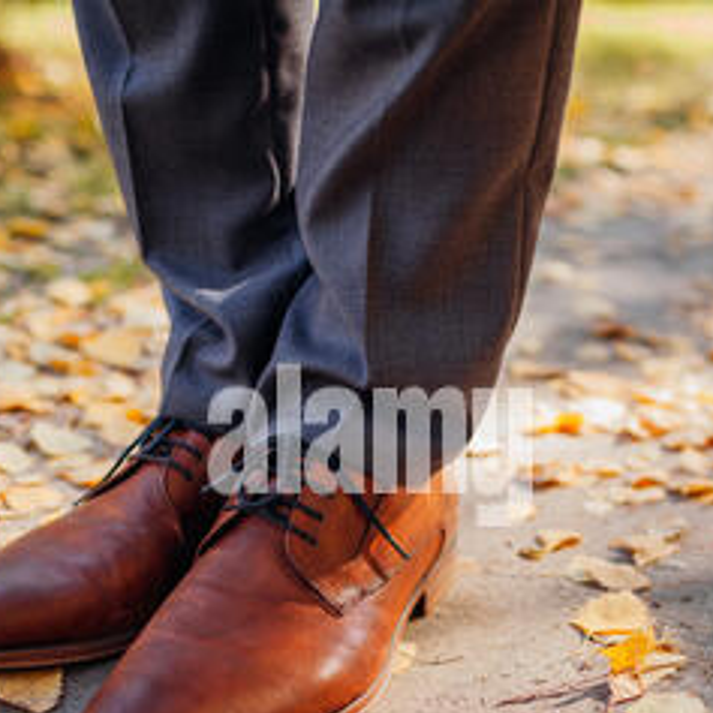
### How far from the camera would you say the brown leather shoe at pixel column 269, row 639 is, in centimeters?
I'd say 72.9 centimeters.

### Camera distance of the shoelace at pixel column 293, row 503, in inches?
Roughly 30.1 inches.

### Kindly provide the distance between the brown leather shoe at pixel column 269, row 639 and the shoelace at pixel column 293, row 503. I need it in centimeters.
approx 7.5 centimeters

